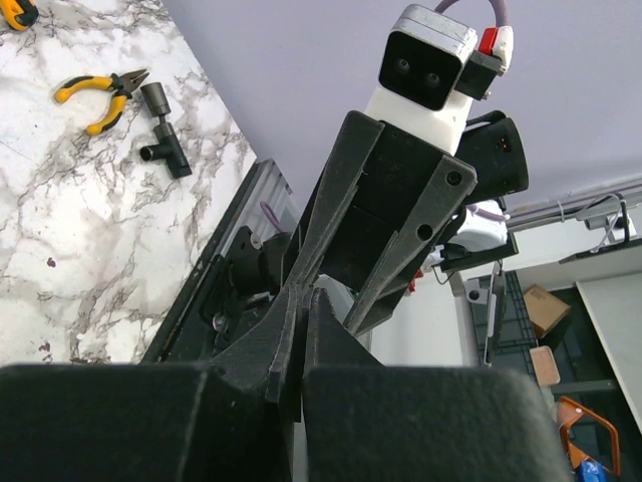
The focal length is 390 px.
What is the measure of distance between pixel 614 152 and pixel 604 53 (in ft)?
0.613

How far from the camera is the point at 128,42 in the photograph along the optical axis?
0.539m

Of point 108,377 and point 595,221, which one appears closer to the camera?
point 108,377

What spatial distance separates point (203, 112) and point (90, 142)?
0.243 m

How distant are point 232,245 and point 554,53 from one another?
0.595m

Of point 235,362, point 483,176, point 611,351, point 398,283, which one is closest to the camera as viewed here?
point 235,362

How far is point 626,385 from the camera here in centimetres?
229.0

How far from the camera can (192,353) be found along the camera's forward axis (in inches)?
20.04

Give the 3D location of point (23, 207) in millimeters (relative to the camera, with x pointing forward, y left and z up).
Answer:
(363, 281, 36)

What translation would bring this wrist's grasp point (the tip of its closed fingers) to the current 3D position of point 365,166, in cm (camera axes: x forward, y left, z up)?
(7.5, -3.0, 6.4)

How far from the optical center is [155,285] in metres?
0.483

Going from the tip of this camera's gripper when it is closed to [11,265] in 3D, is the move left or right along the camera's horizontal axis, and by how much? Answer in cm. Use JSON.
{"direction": "left", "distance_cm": 26.9}

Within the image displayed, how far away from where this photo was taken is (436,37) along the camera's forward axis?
0.637ft

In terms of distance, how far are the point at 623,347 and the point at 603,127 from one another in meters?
2.357

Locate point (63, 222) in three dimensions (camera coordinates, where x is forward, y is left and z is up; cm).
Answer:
(39.5, 26.5, 2.4)

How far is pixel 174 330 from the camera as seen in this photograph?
493mm

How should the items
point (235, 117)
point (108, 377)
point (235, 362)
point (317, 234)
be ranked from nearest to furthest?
1. point (108, 377)
2. point (235, 362)
3. point (317, 234)
4. point (235, 117)

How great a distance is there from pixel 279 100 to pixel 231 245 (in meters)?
0.298

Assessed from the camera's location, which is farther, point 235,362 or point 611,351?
point 611,351

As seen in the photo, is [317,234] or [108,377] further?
[317,234]

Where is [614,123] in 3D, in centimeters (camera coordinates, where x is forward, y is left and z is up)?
(67.1, -50.1, 21.2)

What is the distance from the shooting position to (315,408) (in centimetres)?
3.2

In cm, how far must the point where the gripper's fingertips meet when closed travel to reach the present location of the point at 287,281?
4.2

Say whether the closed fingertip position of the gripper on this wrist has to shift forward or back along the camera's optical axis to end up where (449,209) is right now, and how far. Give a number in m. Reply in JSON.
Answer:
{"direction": "forward", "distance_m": 0.058}

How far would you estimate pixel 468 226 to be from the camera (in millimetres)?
447

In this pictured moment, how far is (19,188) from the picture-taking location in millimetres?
363

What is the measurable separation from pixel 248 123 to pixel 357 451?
0.802 meters
